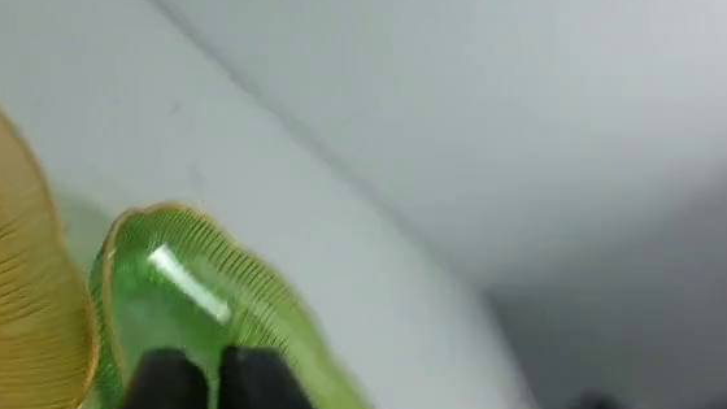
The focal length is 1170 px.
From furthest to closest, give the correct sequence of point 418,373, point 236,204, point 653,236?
point 653,236 > point 418,373 > point 236,204

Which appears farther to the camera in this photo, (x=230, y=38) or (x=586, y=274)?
(x=586, y=274)

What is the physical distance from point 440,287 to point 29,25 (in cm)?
59.3

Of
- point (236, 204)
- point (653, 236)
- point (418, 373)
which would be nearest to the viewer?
point (236, 204)

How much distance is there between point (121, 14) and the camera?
84.1 cm

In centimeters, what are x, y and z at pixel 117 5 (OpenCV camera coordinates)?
(-18.0, -14.7, 84.4)

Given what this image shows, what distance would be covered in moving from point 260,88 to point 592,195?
368mm

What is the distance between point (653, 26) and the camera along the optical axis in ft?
3.341

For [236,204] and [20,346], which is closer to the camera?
[20,346]

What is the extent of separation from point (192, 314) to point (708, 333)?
87.0cm

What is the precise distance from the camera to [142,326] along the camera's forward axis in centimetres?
59.3

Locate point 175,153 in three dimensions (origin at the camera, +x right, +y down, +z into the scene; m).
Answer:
(-0.130, -0.035, 0.811)

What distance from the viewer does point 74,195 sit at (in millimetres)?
643

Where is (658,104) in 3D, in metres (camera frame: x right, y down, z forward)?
(0.260, -0.090, 1.095)

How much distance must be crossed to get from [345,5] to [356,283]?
8.88 inches

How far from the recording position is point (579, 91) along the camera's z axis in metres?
1.070

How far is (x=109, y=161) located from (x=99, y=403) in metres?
0.234

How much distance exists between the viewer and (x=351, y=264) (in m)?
0.982

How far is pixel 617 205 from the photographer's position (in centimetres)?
120.2

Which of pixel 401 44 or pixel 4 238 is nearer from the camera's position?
pixel 4 238

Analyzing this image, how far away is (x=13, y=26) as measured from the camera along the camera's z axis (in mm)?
675

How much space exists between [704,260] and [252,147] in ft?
1.792

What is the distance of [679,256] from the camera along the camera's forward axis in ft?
4.180
